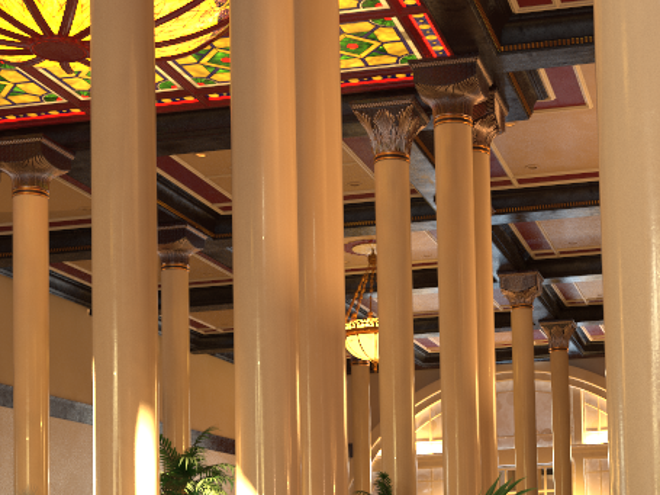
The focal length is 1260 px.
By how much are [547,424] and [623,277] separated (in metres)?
25.7

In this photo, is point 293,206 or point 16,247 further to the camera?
point 16,247

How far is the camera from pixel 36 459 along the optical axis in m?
13.6

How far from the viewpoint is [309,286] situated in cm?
785

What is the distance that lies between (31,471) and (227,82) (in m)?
4.43

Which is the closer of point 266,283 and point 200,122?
point 266,283

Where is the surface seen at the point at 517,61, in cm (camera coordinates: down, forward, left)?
(-172, 1219, -172)

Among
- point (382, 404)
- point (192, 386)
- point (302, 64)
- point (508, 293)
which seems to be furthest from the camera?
point (192, 386)

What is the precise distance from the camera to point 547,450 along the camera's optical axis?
1099 inches

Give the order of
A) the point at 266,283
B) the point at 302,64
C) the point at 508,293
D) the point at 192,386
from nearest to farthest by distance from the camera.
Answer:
the point at 266,283
the point at 302,64
the point at 508,293
the point at 192,386

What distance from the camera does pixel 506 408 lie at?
28.5 metres

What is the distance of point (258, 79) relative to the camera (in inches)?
289

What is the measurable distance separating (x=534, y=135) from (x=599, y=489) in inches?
569

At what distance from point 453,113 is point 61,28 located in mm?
3419

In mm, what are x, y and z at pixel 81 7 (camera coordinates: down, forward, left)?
(-1787, 10838, 1902)

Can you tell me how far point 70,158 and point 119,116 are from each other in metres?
7.39

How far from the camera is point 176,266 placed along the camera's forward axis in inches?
687

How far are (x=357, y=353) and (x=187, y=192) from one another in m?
3.80

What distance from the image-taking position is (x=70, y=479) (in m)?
21.7

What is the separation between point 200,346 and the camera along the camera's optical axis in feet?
86.4

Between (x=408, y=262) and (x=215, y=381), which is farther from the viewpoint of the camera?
(x=215, y=381)

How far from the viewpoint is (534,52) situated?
12.0 metres

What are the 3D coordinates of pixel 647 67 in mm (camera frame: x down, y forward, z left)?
(-433, 3083, -752)
